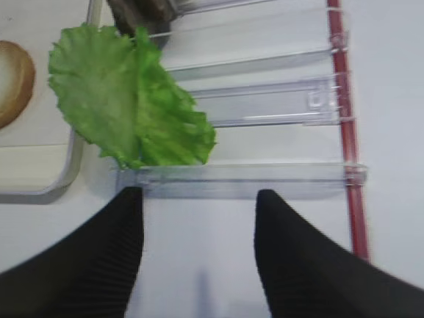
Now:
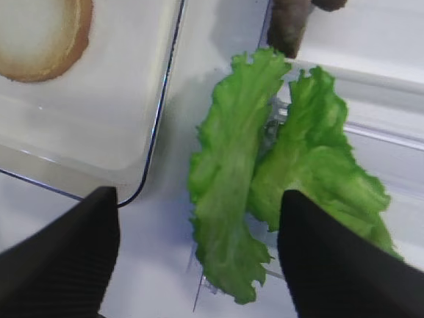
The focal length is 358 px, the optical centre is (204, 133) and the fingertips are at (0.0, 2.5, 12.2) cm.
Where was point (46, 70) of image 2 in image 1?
[1, 113]
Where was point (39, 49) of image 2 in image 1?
out of view
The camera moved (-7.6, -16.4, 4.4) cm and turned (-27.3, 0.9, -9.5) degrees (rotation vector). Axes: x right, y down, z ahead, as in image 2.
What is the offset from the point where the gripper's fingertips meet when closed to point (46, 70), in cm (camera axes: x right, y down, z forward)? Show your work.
In image 1: (1, 113)
Lens distortion: small
Corrected for the turn = (1, 113) rotated by (27.3, -0.9, 9.5) degrees = (-22, -123)
Shift in y = -123 - 70 = -193 px
Pixels from centre = -123 - 133 = -256 px
Depth = (focal length * move down - pixels from centre * move ahead) / shift = (358 * (-16.4) - (-256) * 4.4) / (-193) = (-5871.2 - (-1126.4)) / (-193) = -4744.8 / (-193) = 24.6 cm
Right of the camera ~ -10.7 cm
Down from the camera ~ -4.3 cm
Offset = (right, down, depth) - fingertips = (-10.7, -4.3, 24.6) - (0.0, 2.5, 12.2) = (-10.7, -6.8, 12.4) cm
Between the fingers? no
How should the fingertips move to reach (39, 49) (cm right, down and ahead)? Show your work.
In image 1: out of view, so can't triangulate
Depth by eye ~ 24.5 cm
Right of the camera = (x - centre x) * depth / focal length = (39 - 204) * 24.5 / 358 = -11.3 cm
Down from the camera = (y - centre y) * depth / focal length = (49 - 133) * 24.5 / 358 = -5.7 cm
Offset = (right, down, depth) - fingertips = (-11.3, -5.7, 24.5) - (0.0, 2.5, 12.2) = (-11.3, -8.2, 12.3) cm
Between the fingers? no
